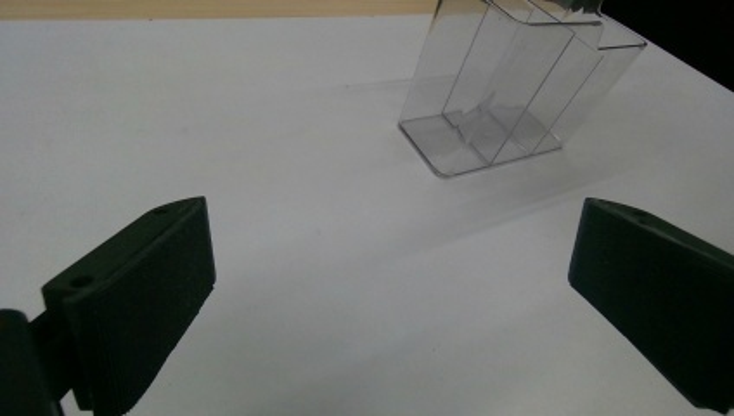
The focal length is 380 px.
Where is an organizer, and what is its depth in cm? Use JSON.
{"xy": [523, 61], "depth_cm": 18.6}
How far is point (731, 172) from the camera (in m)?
0.325
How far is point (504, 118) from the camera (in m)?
0.220
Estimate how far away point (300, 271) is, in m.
0.178
